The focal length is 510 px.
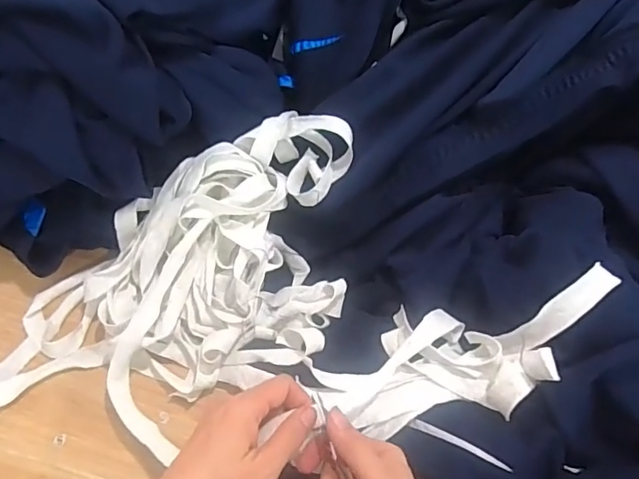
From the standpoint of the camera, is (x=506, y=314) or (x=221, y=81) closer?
(x=506, y=314)

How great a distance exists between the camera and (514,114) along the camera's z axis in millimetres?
440

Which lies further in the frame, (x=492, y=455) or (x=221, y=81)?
(x=221, y=81)

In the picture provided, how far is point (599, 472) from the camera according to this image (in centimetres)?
38.3

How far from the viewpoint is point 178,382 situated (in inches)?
18.91

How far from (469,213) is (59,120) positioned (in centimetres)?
36.1

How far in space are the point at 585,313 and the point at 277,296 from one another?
10.58 inches

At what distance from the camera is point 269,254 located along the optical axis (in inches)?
19.55

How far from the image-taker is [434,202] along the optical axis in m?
0.472

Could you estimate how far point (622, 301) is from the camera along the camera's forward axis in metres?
0.394

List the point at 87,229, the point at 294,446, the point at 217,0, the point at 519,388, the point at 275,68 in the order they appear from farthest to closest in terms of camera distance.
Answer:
the point at 275,68 > the point at 87,229 > the point at 217,0 > the point at 519,388 > the point at 294,446

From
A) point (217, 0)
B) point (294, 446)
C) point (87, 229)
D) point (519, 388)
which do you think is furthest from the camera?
point (87, 229)

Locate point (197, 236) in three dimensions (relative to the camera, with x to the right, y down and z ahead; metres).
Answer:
(-0.117, -0.003, 0.483)

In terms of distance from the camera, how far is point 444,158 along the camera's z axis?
18.28 inches

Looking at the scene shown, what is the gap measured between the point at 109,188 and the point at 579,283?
39.3cm

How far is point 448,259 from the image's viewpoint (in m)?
0.467

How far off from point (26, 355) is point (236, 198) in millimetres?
255

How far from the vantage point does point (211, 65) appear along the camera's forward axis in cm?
46.7

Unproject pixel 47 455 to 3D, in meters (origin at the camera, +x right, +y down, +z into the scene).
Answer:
(-0.242, 0.192, 0.451)

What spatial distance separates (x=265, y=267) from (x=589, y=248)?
0.903 feet

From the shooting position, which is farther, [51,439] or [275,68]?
[275,68]

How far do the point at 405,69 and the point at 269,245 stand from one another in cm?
21.4

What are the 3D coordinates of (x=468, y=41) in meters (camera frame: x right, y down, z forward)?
(0.139, -0.185, 0.472)
